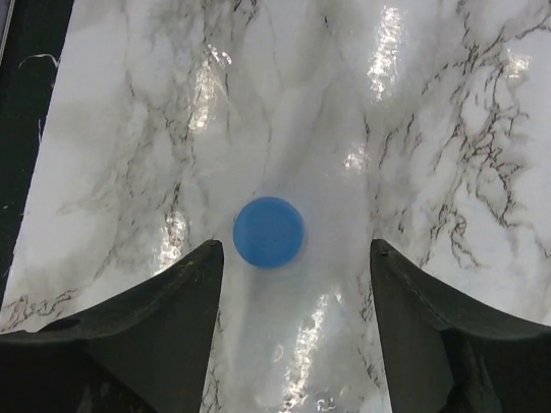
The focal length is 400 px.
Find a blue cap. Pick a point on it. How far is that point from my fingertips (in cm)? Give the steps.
Where the fingertips would meet: at (294, 250), depth ~ 14.9 cm
Blue cap: at (269, 226), depth ~ 18.7 cm
Forward = object depth - fingertip depth = 18.7 - 14.9 = 3.8 cm
Right of the fingertips ~ -1.4 cm
Down from the fingertips ~ -0.6 cm
Distance = sqrt(forward**2 + right**2 + down**2) = sqrt(3.8**2 + (-1.4)**2 + (-0.6)**2) = 4.1 cm
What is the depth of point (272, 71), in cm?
18.5
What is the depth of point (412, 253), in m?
0.195
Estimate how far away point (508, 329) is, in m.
0.069
